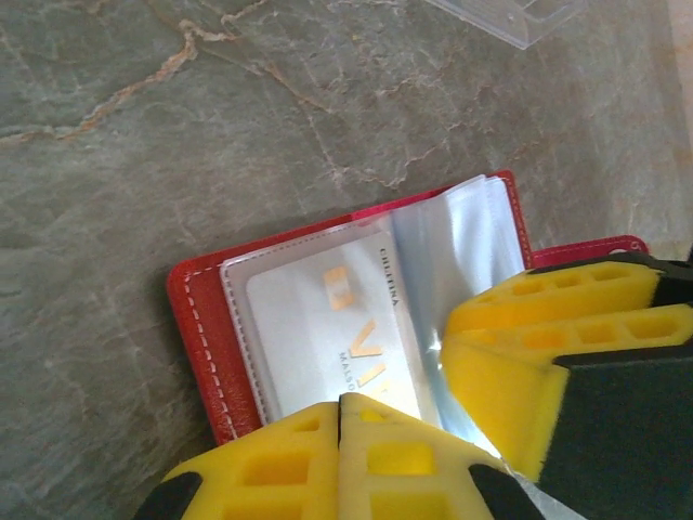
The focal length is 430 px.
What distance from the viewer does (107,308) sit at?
0.278 feet

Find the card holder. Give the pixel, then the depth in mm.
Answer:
(200, 325), 91 mm

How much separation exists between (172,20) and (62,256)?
61mm

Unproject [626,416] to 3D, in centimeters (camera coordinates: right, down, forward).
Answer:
(6.3, 3.4, 9.3)

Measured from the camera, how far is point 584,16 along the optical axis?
0.305m

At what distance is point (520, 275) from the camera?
15.1 cm

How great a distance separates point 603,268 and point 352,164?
0.089m

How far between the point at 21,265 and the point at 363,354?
0.261 ft

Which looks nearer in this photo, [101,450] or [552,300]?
[101,450]

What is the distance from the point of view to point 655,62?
0.450m

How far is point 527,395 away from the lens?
4.01 inches

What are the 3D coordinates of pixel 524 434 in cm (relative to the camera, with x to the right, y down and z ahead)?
(4.5, 4.3, 10.5)

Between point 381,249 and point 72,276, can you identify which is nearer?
point 72,276

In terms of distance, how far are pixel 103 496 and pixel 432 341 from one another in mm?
95

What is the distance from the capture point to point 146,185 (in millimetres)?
92

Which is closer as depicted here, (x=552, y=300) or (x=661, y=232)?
(x=552, y=300)

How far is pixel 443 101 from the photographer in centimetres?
17.2

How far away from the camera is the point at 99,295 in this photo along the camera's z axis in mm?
84
